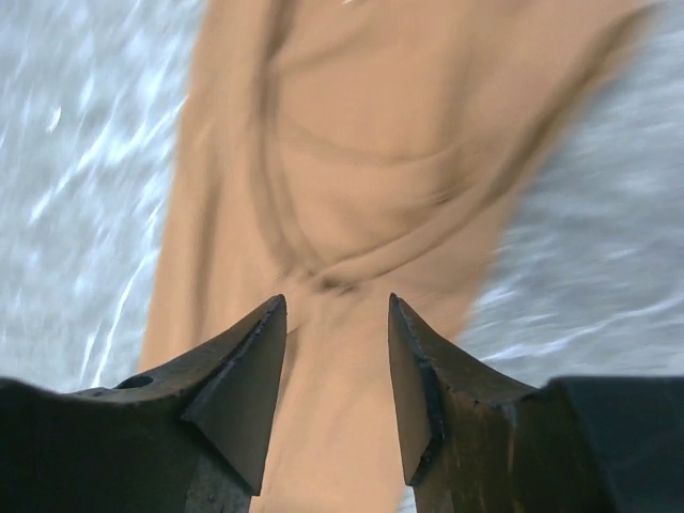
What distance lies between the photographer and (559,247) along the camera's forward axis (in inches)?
8.72

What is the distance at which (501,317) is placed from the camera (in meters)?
0.233

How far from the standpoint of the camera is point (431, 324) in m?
0.240

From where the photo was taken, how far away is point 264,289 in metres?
0.251

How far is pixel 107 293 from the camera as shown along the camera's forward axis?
0.268 meters

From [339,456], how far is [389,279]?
0.394 ft

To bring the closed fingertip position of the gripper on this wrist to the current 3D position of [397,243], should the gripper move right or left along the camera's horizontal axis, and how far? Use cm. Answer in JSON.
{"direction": "right", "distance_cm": 3.1}

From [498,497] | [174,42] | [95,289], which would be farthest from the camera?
[95,289]

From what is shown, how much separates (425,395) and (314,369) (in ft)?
0.629

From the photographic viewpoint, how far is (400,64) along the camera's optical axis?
217mm

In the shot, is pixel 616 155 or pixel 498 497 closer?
pixel 498 497

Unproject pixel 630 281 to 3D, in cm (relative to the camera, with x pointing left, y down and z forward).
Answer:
(-14.7, 1.4, 21.9)

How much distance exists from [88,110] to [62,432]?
26.4 centimetres

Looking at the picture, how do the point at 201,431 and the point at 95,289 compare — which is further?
the point at 95,289

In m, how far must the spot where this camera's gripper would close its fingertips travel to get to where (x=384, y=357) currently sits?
0.110

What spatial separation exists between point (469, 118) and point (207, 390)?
193 mm

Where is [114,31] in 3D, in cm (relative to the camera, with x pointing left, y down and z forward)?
(13.4, -12.7, 23.6)

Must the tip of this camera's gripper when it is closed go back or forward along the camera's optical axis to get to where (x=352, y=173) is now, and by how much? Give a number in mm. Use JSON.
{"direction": "forward", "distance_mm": 81}

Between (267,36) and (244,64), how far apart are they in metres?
0.019

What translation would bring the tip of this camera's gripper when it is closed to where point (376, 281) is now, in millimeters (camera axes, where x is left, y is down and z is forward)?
(-20, -3, 90)

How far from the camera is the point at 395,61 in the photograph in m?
0.217

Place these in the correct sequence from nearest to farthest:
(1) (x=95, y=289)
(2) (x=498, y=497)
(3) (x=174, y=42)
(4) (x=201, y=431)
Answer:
(2) (x=498, y=497)
(4) (x=201, y=431)
(3) (x=174, y=42)
(1) (x=95, y=289)

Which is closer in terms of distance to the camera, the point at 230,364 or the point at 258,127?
the point at 230,364

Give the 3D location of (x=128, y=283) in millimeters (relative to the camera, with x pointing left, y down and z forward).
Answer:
(140, 19, 264)

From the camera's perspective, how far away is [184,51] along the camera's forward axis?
0.762ft

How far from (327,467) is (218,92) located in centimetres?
23.6

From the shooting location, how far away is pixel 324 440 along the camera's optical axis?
26.3cm
